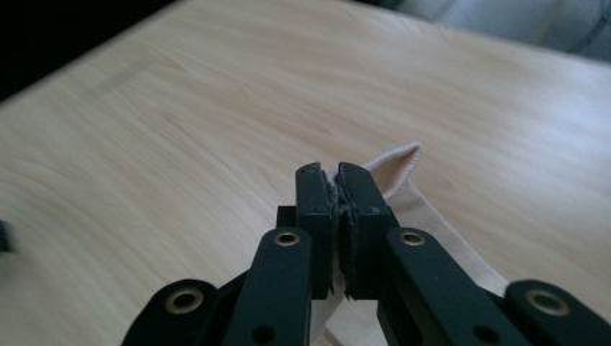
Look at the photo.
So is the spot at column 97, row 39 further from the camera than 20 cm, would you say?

Yep

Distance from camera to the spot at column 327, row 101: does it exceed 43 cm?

Nope

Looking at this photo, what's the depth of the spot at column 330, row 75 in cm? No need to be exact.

29 cm

